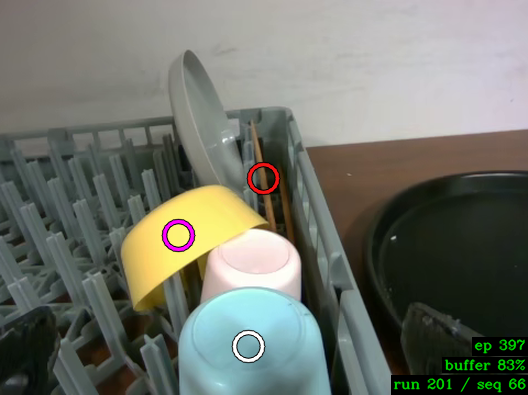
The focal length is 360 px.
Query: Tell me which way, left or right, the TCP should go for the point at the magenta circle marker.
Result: left
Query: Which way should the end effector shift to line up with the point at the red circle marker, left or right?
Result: right
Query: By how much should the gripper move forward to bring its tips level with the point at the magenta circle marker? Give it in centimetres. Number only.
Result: 12.0
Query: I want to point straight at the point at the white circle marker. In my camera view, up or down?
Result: down
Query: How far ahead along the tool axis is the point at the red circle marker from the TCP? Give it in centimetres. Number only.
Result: 34.6
